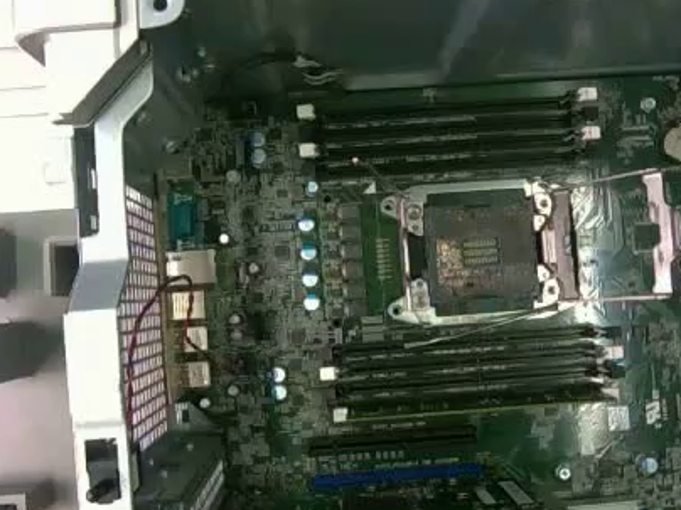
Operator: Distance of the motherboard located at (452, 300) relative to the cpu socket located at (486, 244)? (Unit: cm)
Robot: Approximately 3.5 centimeters
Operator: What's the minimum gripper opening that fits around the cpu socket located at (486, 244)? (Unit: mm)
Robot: Approximately 89 millimeters
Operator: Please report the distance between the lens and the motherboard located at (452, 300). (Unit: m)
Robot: Approximately 0.356 meters
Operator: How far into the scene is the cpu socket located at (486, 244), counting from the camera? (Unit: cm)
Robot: Approximately 35.9 centimeters
